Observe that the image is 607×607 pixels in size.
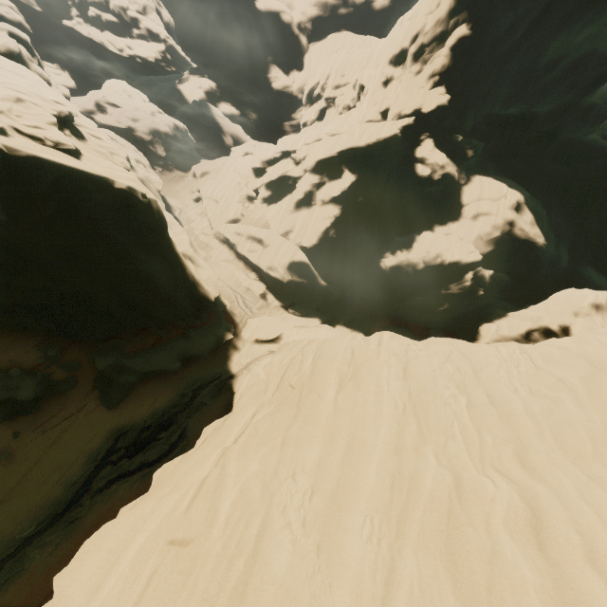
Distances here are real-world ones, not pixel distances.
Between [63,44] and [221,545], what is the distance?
91125 mm

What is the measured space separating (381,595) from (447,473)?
3371 millimetres

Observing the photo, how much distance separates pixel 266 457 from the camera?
30.1ft

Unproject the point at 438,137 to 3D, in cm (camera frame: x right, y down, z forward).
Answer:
(1472, -1813, 3306)

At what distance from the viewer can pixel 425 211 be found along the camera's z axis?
109 feet

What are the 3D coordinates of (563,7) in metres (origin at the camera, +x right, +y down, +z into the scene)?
(24.06, -27.39, 28.05)

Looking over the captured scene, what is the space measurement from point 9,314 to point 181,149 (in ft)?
175

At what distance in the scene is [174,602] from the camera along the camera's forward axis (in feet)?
22.4

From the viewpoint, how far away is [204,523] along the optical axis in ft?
25.5

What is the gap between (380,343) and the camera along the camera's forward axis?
14.7m

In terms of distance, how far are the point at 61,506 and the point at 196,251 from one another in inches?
787

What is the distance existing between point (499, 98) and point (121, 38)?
221ft

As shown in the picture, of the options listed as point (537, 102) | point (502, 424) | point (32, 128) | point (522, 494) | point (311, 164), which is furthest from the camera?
point (537, 102)

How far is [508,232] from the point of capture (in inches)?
1201

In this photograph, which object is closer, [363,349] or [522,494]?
[522,494]

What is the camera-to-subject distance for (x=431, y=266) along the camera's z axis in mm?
30031

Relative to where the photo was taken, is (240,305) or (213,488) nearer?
(213,488)

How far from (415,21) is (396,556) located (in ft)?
156

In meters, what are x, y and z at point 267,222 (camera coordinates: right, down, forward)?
(-4.16, -9.48, 35.47)

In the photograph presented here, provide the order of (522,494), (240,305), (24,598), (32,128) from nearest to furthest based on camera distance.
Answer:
(522,494)
(24,598)
(32,128)
(240,305)

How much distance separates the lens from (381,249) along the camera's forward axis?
32.0 meters

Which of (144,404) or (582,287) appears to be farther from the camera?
(582,287)

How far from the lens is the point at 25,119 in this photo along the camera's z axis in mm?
15453
